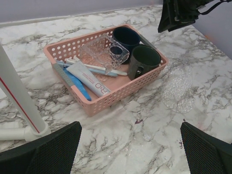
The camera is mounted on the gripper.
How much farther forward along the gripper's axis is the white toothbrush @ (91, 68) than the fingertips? 0.322 meters.
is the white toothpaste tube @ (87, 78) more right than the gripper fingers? No.
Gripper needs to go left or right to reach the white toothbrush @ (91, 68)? Left.
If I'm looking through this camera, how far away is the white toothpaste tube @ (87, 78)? 0.463 meters.
